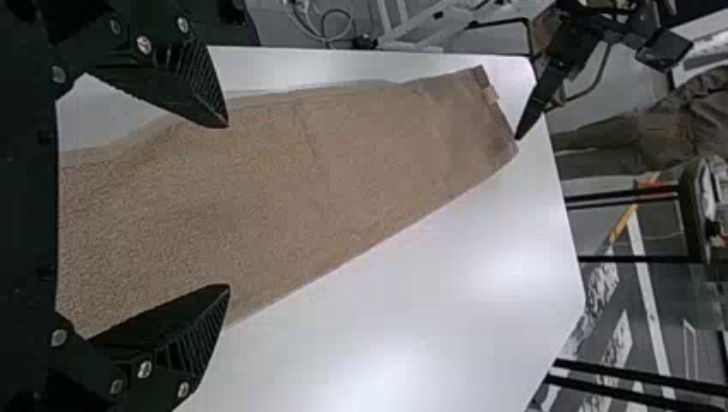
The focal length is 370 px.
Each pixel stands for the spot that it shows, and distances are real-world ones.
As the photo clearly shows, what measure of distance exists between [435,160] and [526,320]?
13.94 inches

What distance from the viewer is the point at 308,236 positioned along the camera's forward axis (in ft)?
1.148

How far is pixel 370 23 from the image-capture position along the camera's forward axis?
1.690m

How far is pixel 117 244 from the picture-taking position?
0.246m

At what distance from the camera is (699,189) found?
1.578 metres

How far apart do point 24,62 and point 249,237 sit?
0.744 ft

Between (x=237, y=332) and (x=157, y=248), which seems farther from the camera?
(x=237, y=332)

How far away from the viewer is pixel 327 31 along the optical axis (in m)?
1.518

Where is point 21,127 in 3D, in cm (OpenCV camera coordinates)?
(-8.7, -1.9, 9.2)

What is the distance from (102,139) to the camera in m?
0.256

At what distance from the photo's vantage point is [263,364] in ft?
1.039

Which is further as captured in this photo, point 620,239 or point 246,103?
point 620,239

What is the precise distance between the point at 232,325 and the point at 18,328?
0.218 m

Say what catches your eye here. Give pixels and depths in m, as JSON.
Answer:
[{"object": "towel", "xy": [342, 181], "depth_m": 0.388}]

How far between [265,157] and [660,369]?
6.114 m

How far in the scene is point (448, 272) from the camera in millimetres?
513

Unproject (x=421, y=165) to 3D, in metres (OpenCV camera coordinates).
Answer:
(0.067, -0.050, 0.485)

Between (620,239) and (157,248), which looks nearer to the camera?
(157,248)
